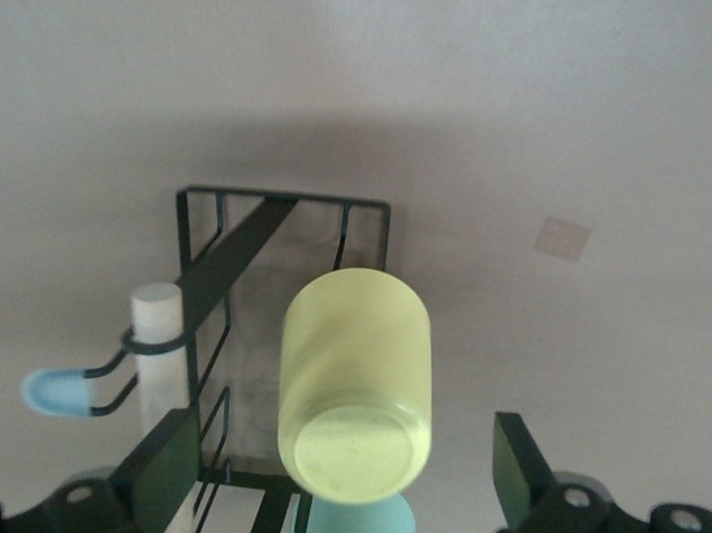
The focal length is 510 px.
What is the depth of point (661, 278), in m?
0.316
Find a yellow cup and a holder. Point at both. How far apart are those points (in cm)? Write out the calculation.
Yellow cup: pixel (354, 375), depth ≈ 19.9 cm
Holder: pixel (284, 202), depth ≈ 30.1 cm
Difference in the image plane ≈ 9.0 cm
Depth difference = 30.1 - 19.9 = 10.2 cm
Total distance = √(difference in the image plane² + depth difference²) = √(9.0² + 10.2²) = 13.6 cm
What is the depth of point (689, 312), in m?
0.323
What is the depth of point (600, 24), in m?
0.272
